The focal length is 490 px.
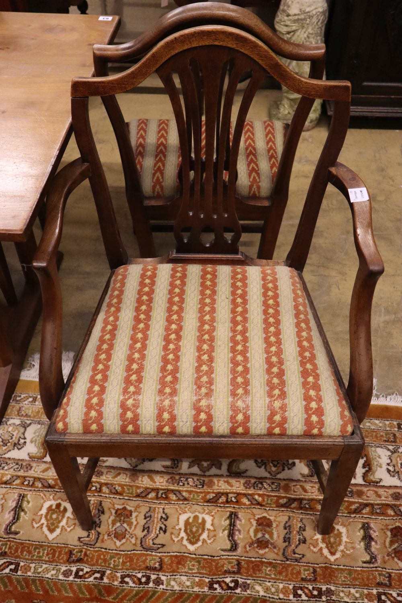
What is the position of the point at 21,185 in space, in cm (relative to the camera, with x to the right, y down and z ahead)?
(-40, -26, 110)

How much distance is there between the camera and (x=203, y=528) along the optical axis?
1350mm

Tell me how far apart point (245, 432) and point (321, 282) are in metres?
1.11

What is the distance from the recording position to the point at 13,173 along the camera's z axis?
113 cm

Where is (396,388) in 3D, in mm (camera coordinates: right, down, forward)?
(655, 291, 1656)

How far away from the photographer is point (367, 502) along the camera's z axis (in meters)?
1.40

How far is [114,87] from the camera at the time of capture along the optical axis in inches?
39.3

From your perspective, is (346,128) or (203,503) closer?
(346,128)

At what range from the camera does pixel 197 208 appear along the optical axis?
1227 millimetres

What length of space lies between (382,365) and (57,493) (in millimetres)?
1134

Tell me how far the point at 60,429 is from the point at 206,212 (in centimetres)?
61

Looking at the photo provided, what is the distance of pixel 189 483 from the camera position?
4.72 feet

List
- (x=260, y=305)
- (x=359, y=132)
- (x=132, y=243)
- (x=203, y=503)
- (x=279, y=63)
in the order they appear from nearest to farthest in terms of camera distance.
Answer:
1. (x=279, y=63)
2. (x=260, y=305)
3. (x=203, y=503)
4. (x=132, y=243)
5. (x=359, y=132)

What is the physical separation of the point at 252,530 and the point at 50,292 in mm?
855

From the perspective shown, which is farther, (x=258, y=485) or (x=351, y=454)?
(x=258, y=485)

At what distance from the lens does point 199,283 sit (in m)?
1.23

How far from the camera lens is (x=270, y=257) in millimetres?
1723

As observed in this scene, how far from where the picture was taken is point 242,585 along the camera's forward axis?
1252 millimetres

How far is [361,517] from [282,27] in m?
2.28

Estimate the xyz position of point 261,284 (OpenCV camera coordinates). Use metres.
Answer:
(0.15, -0.04, 1.22)

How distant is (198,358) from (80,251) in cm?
122

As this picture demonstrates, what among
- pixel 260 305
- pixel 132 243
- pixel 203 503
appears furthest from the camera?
pixel 132 243

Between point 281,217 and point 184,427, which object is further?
point 281,217
